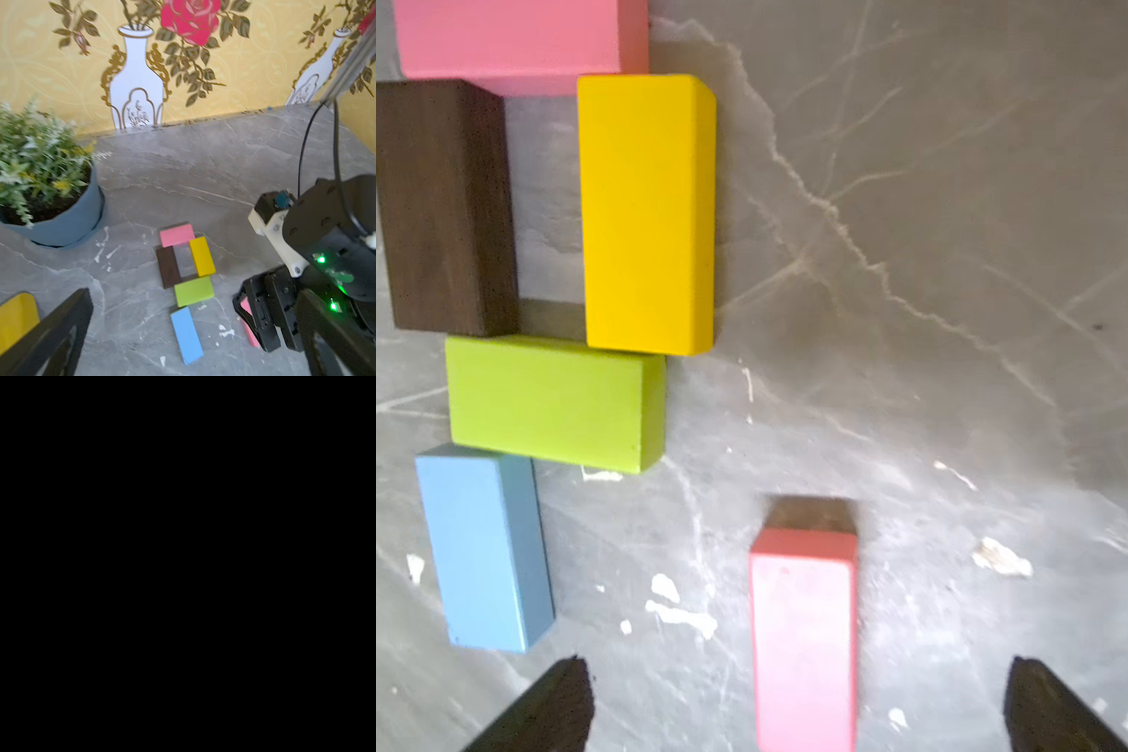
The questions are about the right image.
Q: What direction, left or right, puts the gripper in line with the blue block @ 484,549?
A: From what I can see, left.
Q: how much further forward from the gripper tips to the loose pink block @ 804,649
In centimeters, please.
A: 3.2 centimeters more.
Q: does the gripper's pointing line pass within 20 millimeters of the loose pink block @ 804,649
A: No
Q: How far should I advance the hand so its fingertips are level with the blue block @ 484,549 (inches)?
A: 2.1 inches along the approach axis.
